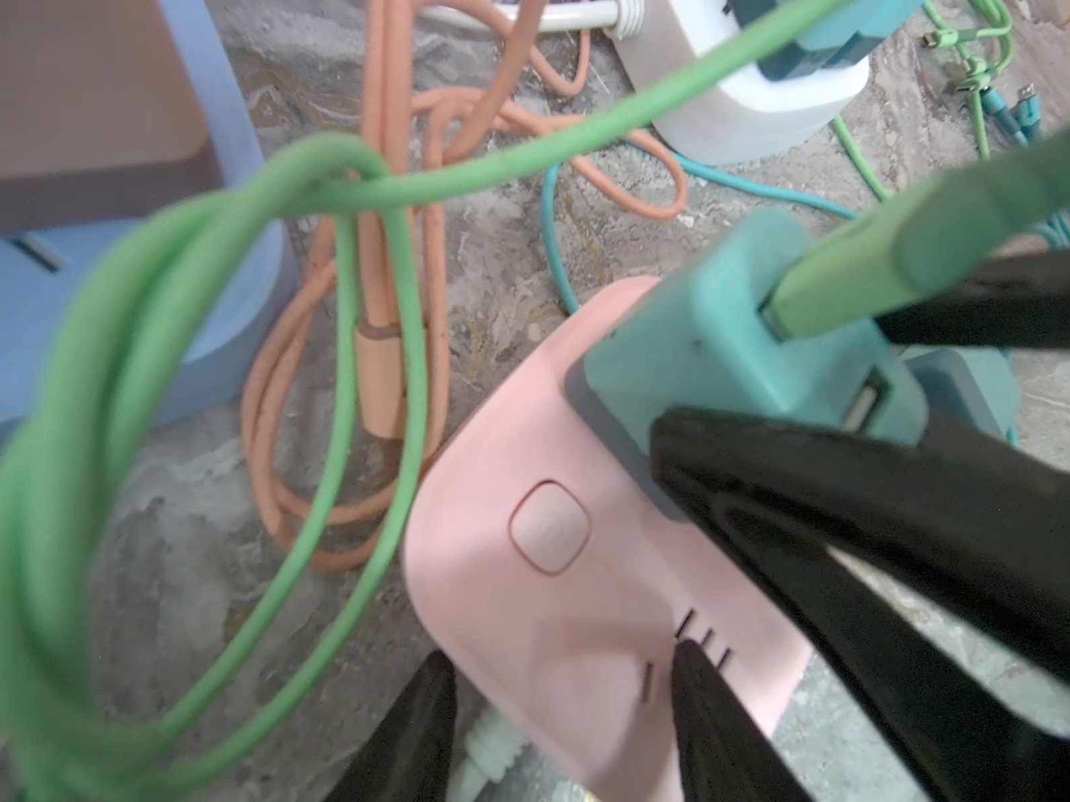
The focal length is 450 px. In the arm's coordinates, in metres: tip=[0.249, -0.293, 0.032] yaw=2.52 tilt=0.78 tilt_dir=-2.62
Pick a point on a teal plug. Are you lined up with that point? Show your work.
Teal plug: pixel (692, 348)
Going straight down, the gripper lands at: (559, 671)
Gap right in the picture ≈ -0.002 m
Gap up in the picture ≈ 0.049 m
Picture right, in the arm's axes = (cos(yaw), sin(yaw)) = (cos(2.52), sin(2.52)) = (-0.813, 0.582)
Picture up, in the arm's axes = (-sin(yaw), cos(yaw)) = (-0.582, -0.813)
Move = gap right · picture right + gap up · picture up = -0.002 · (-0.813, 0.582) + 0.049 · (-0.582, -0.813) = (-0.027, -0.041) m
Target = tip + move = (0.249, -0.293) + (-0.027, -0.041) = (0.222, -0.334) m
Distance to move = √((-0.027)² + (-0.041)²) = 0.049 m
Lined up (within 0.02 m)? 0.049 ≥ 0.02, so no
